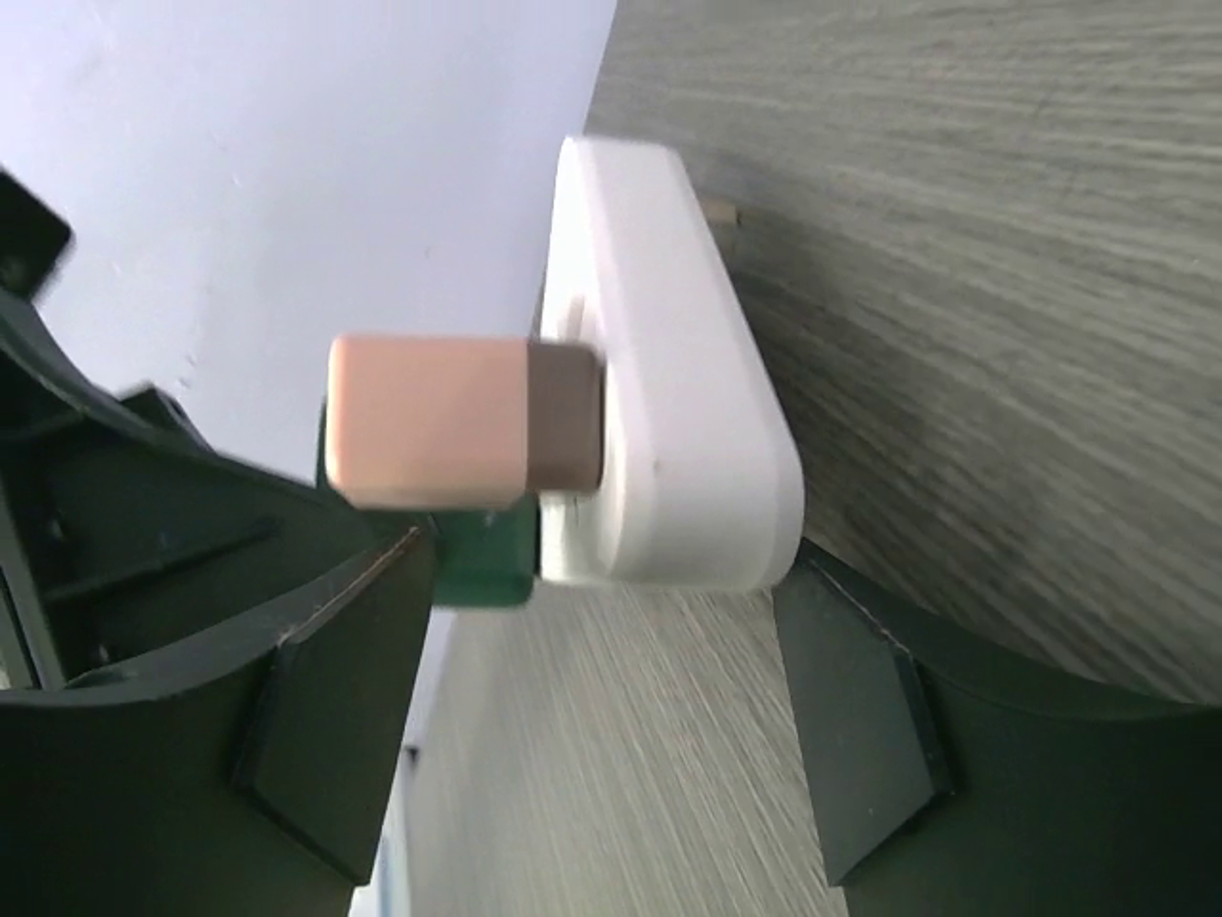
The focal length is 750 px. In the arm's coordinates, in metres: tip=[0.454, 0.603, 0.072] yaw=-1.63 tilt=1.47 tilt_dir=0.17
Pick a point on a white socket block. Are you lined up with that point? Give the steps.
White socket block: at (694, 507)
Going straight down, the gripper lands at: (599, 547)
Gap right in the picture: about 0.041 m
Gap up in the picture: about -0.007 m, ignoring height (the point only appears above the landing spot because of the viewpoint)
Picture right, in the arm's axes = (cos(yaw), sin(yaw)) = (cos(-1.63), sin(-1.63)) = (-0.059, -0.998)
Picture up, in the arm's axes = (-sin(yaw), cos(yaw)) = (0.998, -0.059)
Move = gap right * picture right + gap up * picture up = 0.041 * (-0.059, -0.998) + (-0.007) * (0.998, -0.059) = (-0.009, -0.041) m
New position = tip + move = (0.454, 0.603) + (-0.009, -0.041) = (0.445, 0.562) m
Distance to move = sqrt((-0.009)^2 + (-0.041)^2) = 0.042 m
Lined up (within 0.02 m)? 0.042 >= 0.02, so no
